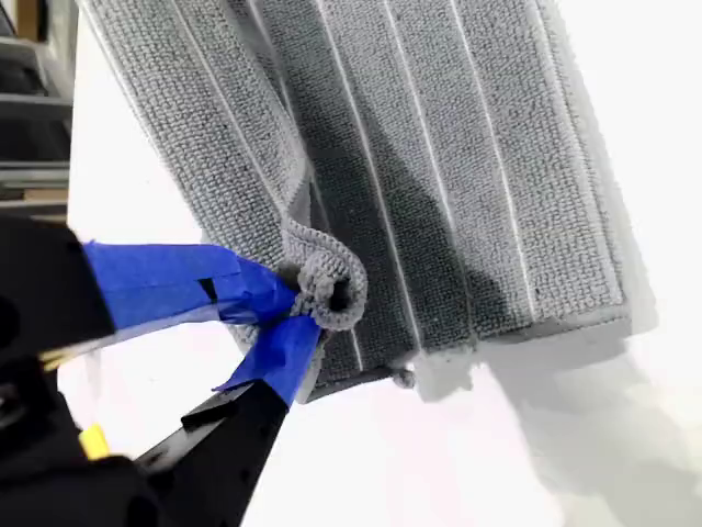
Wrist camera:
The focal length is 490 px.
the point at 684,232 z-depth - 5.8 in
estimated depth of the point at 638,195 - 6.1 in
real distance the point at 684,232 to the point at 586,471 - 3.6 in
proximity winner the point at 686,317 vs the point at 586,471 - the point at 686,317
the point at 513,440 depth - 7.8 in
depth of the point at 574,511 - 7.3 in
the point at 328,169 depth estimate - 8.0 in
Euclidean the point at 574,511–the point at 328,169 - 6.3 in
